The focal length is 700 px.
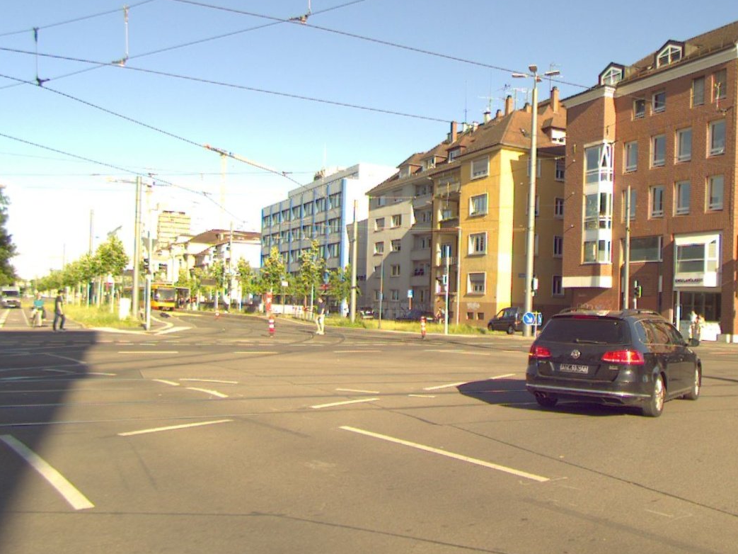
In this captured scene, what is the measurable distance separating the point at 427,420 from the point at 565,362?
2008 millimetres

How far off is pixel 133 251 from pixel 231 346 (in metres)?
24.1

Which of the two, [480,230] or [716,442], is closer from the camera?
[716,442]

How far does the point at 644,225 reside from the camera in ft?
152

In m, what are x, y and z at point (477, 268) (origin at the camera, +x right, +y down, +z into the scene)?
(9.60, -0.67, 60.86)

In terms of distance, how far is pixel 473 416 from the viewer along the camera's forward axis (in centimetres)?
877

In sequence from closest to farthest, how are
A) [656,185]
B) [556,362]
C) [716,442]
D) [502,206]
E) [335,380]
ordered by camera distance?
[716,442] < [556,362] < [335,380] < [656,185] < [502,206]

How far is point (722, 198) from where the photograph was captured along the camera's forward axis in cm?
4120

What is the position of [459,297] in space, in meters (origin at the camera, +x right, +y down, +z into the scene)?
(8.30, 1.79, 63.02)

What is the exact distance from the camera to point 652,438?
773 centimetres

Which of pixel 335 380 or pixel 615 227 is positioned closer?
pixel 335 380

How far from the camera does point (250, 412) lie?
8697 millimetres

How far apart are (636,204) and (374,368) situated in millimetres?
37454

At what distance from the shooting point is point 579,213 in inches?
1994

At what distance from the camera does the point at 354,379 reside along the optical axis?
1287 cm

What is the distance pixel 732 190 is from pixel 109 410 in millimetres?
41037

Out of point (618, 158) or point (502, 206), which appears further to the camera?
point (502, 206)

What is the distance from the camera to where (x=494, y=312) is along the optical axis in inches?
2299

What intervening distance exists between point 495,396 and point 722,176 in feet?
120

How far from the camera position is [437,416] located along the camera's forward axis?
29.1 ft

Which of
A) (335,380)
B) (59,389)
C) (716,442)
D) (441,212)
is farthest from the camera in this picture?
(441,212)

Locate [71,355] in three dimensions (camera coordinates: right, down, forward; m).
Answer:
(-6.46, 1.65, 15.34)

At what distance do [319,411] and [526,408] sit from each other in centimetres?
292
